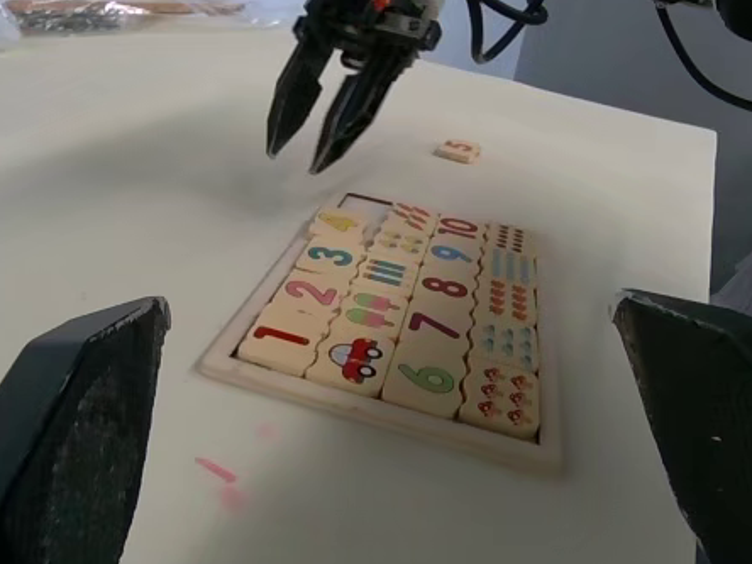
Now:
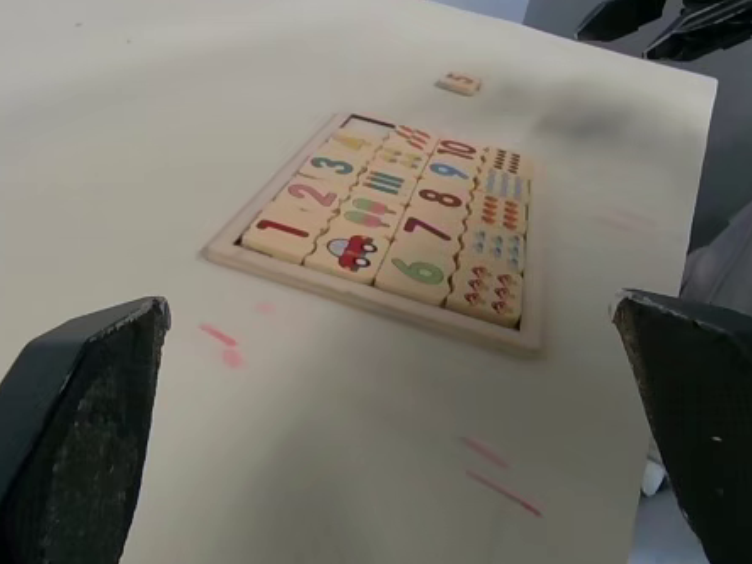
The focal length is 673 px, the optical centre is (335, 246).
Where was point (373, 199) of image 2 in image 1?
[375, 292]
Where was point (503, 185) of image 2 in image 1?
[509, 267]
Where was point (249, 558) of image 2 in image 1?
out of view
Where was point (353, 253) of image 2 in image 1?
[357, 360]
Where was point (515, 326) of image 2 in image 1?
[534, 438]
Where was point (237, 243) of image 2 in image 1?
[234, 355]
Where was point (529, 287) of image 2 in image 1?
[545, 389]
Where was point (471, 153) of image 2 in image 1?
[473, 231]
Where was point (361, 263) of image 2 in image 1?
[366, 372]
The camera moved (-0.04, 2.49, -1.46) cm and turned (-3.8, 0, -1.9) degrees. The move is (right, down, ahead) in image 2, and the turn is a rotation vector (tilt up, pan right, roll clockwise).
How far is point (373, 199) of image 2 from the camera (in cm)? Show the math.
Same point in image 1: (375, 292)
Lens distortion: small
Corrected for the turn = (375, 292) rotated by (3.8, 0, 1.9) degrees = (374, 249)
Disparity in y = 249 − 199 = 50 px
Pixels from centre = 249 − 246 = 3 px
Depth = (focal length × move down − pixels from centre × move ahead) ÷ disparity = (673 × 2.49 − 3 × (-1.46)) ÷ 50 = (1675.77 − (-4.38)) ÷ 50 = 1680.15 ÷ 50 = 33.6 cm
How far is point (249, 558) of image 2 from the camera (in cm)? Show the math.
Same point in image 1: out of view, so can't triangulate
Depth by eye ≈ 16.1 cm
